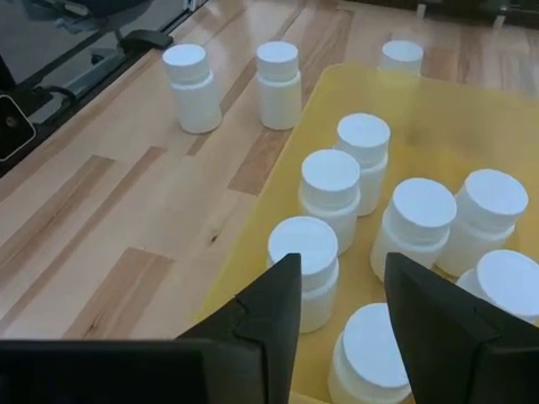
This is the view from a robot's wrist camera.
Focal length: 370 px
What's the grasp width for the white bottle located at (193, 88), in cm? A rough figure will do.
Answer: 4
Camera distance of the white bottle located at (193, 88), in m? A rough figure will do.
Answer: 0.31
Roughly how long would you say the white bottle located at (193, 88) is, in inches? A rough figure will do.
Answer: 3
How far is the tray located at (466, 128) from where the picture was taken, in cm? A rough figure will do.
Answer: 31
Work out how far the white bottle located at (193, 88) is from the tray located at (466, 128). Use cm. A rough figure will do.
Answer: 24
